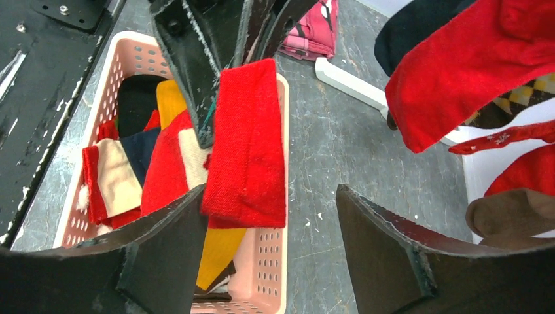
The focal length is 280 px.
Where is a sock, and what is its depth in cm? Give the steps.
Pixel: (447, 73)
Endpoints: (448, 22), (494, 97)
Span in the image = sqrt((494 - 448)**2 + (97 - 22)**2) = 88 px
Actual span ~ 6.5 cm
Distance = focal length * actual span / span in the image = 280 * 6.5 / 88 = 20.7 cm
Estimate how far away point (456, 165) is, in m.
0.60
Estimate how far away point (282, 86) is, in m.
0.38
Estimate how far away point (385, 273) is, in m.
0.08
